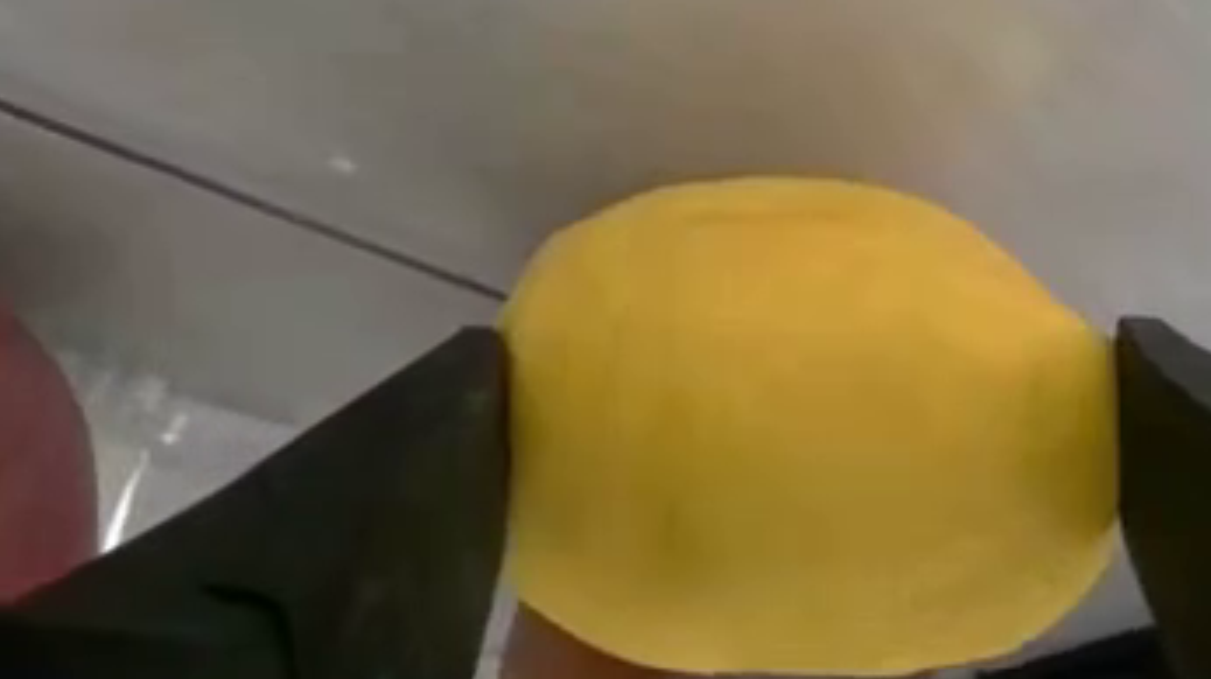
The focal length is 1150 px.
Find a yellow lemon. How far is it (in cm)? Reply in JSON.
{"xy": [813, 390], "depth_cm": 9.5}
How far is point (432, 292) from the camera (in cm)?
16.5
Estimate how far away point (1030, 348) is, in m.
0.099
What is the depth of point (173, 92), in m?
0.134
